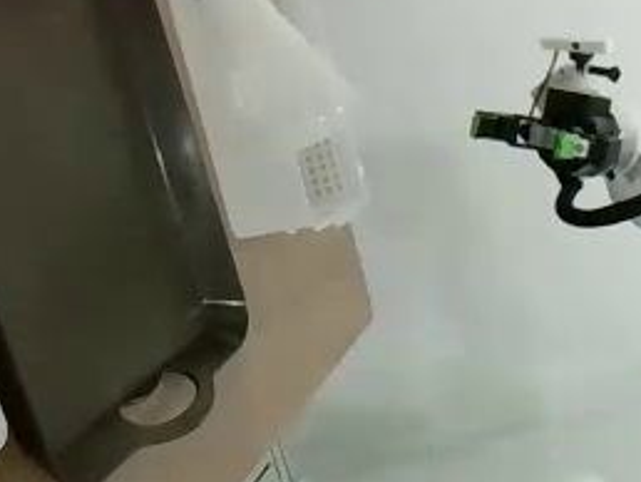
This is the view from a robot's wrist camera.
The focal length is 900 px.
What distance is the surface at (x=378, y=227) from the camera at (feet)? Round it.
=> Roughly 6 ft
Compared with the surface at (x=200, y=8), is the surface at (x=45, y=443) closer to the camera? (yes/no)
=> Yes
The surface at (x=595, y=356) is how far from the camera (feet)? Round it.
=> Roughly 6 ft
Tell me the distance between the surface at (x=33, y=118) and the surface at (x=445, y=428). Give it in feet. Round it.
=> Roughly 5 ft
quick q: the surface at (x=445, y=428) farther from cam than the surface at (x=33, y=118)? (yes/no)
=> Yes
Give an estimate of the distance between the surface at (x=45, y=443) and the surface at (x=418, y=200). Give it in feet. Round it.
=> Roughly 5 ft
What's the camera depth reading for the surface at (x=418, y=200) (feet)? Round it.
=> Roughly 6 ft
